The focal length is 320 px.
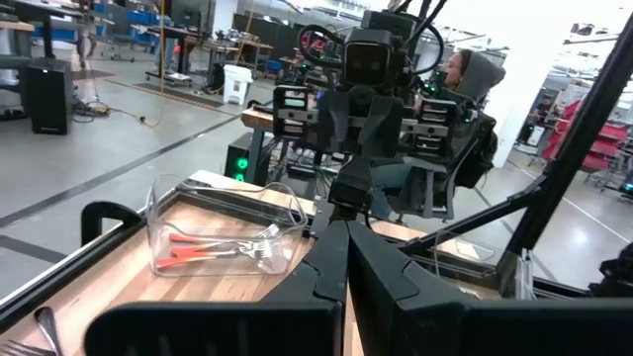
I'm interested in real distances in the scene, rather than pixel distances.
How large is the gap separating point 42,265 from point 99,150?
1598 millimetres

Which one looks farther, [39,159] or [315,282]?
[39,159]

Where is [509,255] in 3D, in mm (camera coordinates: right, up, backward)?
(389, -152, -645)

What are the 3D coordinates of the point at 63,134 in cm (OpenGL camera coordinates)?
(-238.8, 42.8, -296.9)

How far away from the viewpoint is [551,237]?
3218 millimetres

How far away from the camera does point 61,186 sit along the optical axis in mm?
2219

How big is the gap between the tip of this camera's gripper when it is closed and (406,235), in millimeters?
710

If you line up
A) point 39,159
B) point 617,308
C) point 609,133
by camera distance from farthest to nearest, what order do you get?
point 609,133
point 39,159
point 617,308

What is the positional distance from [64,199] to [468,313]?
267.0cm

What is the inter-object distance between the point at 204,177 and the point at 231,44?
4900 mm

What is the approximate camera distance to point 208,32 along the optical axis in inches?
196.21

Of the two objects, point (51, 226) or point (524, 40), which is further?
point (524, 40)

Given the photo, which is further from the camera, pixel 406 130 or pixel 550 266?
pixel 550 266

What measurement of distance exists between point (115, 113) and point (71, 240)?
8.556 ft

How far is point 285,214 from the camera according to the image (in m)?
0.730

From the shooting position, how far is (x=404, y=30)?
0.357 m

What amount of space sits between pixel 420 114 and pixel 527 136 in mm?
5818

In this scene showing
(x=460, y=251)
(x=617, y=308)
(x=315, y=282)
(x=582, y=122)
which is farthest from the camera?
(x=460, y=251)

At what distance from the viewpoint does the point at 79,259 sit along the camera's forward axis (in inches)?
18.60

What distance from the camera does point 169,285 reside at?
1.598 ft

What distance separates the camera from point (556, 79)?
4.805 meters

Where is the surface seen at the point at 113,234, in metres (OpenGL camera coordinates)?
(-0.347, -0.092, -0.537)

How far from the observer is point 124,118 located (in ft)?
12.238

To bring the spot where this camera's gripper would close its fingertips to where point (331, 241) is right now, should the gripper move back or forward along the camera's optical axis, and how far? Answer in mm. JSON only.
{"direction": "back", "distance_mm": 23}

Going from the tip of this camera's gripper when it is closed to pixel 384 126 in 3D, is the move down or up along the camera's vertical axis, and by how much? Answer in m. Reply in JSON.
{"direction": "up", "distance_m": 0.070}

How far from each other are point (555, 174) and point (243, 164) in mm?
1943

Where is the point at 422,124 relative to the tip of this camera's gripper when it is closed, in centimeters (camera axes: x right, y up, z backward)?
(9.4, 7.6, -21.1)
